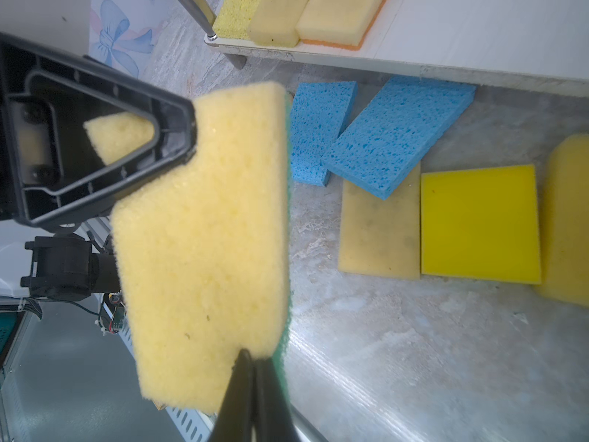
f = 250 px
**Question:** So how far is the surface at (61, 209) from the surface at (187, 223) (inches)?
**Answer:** 1.9

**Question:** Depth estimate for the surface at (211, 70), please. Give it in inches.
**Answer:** 17.1

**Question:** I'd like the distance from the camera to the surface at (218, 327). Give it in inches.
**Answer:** 3.4

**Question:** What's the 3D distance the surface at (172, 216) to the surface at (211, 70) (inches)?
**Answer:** 17.6

